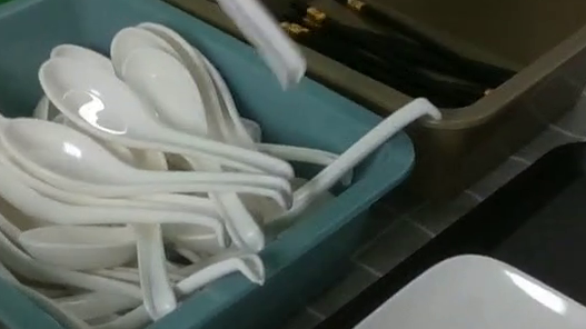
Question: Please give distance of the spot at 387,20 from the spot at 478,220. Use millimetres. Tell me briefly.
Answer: 253mm or so.

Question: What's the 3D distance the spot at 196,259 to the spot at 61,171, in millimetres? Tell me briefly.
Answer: I'd say 85mm.

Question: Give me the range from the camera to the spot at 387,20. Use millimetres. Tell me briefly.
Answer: That's 812mm.

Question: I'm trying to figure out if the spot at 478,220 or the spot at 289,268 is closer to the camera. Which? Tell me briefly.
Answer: Closer: the spot at 289,268

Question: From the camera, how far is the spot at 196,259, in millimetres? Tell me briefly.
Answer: 545mm from the camera.

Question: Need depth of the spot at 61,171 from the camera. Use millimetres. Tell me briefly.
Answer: Approximately 544mm.

